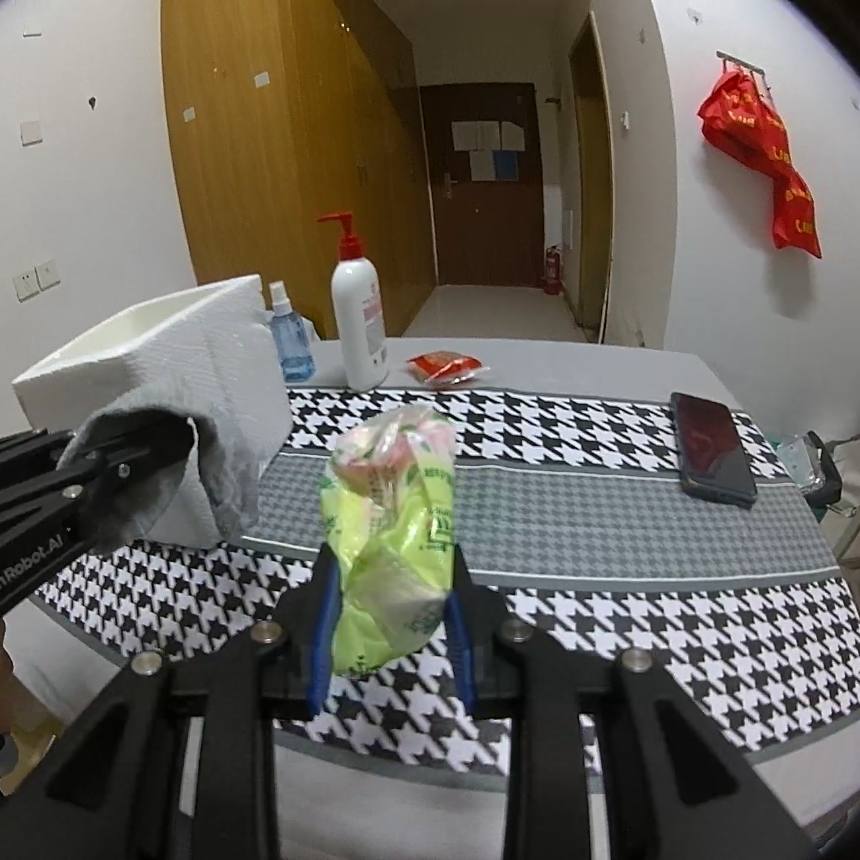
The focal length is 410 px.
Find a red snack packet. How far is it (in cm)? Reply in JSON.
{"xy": [446, 368], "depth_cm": 43.2}
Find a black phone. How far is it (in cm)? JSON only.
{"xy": [710, 450], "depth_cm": 28.7}
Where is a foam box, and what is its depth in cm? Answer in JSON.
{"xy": [178, 358], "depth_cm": 22.4}
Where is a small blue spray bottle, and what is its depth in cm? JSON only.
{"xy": [290, 344], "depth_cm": 48.5}
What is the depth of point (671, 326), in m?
1.067
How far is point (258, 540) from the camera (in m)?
0.289
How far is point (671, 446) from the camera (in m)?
0.318
